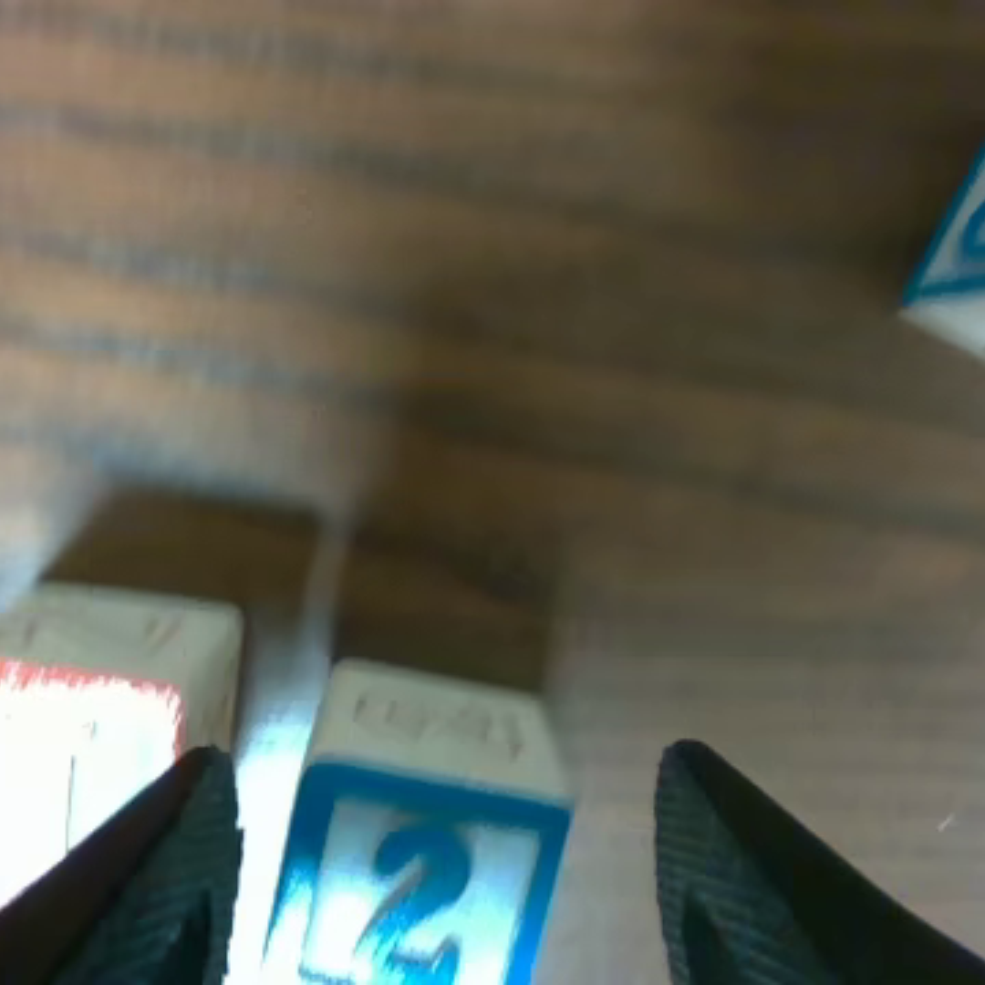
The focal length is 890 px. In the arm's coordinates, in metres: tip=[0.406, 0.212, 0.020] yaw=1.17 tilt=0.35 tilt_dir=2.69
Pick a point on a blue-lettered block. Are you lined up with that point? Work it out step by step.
Blue-lettered block: pixel (433, 797)
Spot straight below the gripper: (433, 814)
Offset right in the image: about 0.000 m
Offset up in the image: about 0.002 m
Image right, in the arm's axes = (cos(yaw), sin(yaw)) = (cos(1.17), sin(1.17)) = (0.390, 0.921)
Image up, in the arm's axes = (-sin(yaw), cos(yaw)) = (-0.921, 0.390)
Move = offset right * image right + offset up * image up = 0.000 * (0.390, 0.921) + 0.002 * (-0.921, 0.390) = (-0.002, 0.001) m
Target = tip + move = (0.406, 0.212) + (-0.002, 0.001) = (0.404, 0.213) m
Length of the move = sqrt((-0.002)^2 + 0.001^2) = 0.002 m
Lined up (within 0.02 m)? 0.002 < 0.02, so yes
